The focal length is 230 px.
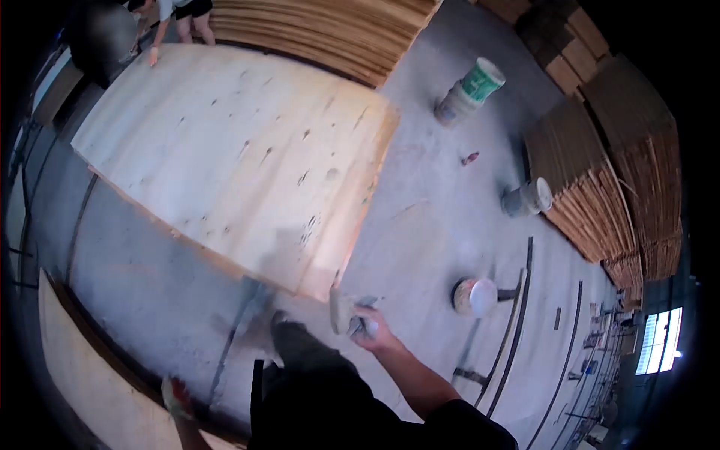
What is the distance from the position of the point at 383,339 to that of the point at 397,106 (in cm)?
130.6

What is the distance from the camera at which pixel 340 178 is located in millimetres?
1056

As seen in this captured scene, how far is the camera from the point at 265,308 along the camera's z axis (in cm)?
120.4

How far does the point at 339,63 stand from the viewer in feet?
5.20

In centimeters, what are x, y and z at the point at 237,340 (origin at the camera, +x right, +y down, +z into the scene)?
(-69.3, 68.0, 110.2)

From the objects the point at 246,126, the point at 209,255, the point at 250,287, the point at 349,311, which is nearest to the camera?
the point at 349,311

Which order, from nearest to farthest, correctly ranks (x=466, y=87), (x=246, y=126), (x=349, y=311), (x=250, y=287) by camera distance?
(x=349, y=311)
(x=246, y=126)
(x=250, y=287)
(x=466, y=87)

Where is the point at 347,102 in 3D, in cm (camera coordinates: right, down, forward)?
(-4.1, -68.6, 115.7)

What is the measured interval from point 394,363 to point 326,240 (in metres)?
0.64

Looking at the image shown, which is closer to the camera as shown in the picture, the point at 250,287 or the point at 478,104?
the point at 250,287

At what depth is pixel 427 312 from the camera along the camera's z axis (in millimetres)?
1498

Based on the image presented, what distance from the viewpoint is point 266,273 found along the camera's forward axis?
892mm

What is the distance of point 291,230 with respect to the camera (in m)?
0.95

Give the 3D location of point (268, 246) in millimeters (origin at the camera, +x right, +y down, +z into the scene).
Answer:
(-365, 91, 915)

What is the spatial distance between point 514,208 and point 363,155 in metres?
1.72

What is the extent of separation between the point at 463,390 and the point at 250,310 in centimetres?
159.9

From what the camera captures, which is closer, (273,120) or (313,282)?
(313,282)

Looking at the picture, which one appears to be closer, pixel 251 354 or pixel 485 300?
pixel 251 354

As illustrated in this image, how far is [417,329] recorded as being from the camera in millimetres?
1444

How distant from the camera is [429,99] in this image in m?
1.96

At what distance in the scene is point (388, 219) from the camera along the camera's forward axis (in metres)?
1.55

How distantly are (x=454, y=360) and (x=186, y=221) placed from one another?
1952 mm

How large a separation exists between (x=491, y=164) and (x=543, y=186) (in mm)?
619
